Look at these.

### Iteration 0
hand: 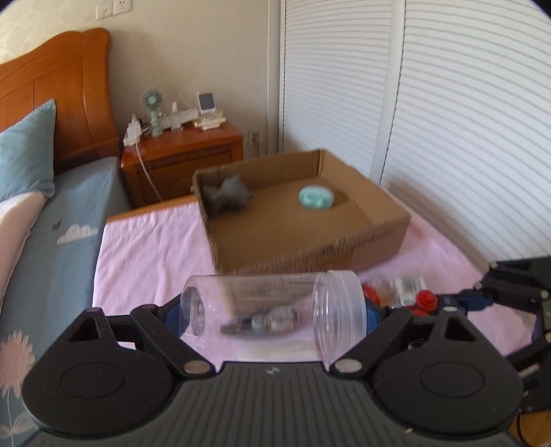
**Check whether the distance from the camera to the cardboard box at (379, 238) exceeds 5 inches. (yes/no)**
yes

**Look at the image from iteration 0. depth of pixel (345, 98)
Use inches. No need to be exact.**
I'd say 32 inches.


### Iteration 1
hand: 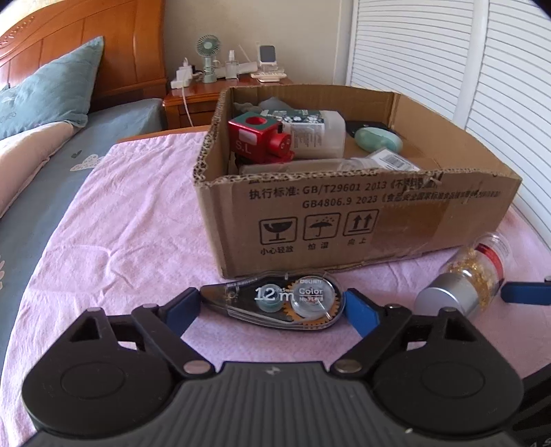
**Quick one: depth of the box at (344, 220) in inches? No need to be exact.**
Estimated at 5 inches.

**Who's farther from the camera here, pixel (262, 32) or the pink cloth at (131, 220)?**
Looks like pixel (262, 32).

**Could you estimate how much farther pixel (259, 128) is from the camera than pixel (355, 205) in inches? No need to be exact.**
By about 2 inches.

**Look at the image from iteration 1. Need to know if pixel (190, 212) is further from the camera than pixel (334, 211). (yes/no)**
yes


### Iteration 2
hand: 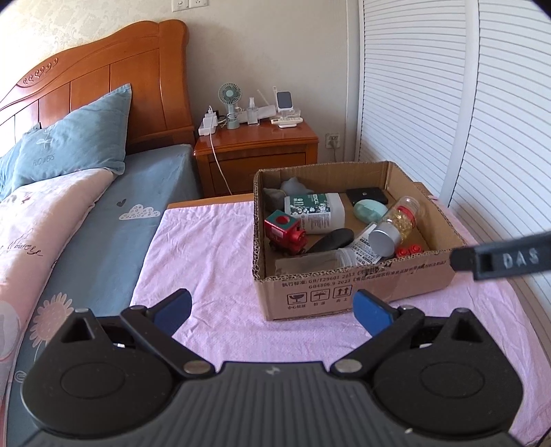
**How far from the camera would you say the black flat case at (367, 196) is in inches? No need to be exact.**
Around 17 inches.

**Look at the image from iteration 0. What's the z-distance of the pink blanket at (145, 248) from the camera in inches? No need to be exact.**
Maybe 15 inches.

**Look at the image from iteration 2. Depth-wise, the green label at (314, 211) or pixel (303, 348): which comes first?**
Pixel (303, 348) is closer to the camera.

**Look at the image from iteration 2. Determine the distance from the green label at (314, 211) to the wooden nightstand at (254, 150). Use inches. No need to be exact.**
My estimate is 26 inches.

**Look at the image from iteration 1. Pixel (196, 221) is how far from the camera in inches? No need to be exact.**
It's 8 inches away.

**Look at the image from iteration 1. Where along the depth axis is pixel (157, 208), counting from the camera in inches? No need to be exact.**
Around 9 inches.

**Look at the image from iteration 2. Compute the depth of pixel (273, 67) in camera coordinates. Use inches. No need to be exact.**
Approximately 42 inches.

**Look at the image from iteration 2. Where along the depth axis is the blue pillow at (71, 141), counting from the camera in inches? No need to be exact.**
Close to 29 inches.

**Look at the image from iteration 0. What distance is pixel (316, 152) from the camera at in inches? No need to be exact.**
I'd say 19 inches.

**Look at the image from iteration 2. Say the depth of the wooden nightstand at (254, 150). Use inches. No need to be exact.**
About 37 inches.

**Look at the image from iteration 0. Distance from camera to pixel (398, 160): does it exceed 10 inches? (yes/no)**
yes

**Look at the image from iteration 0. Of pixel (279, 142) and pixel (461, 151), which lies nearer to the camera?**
Pixel (461, 151).

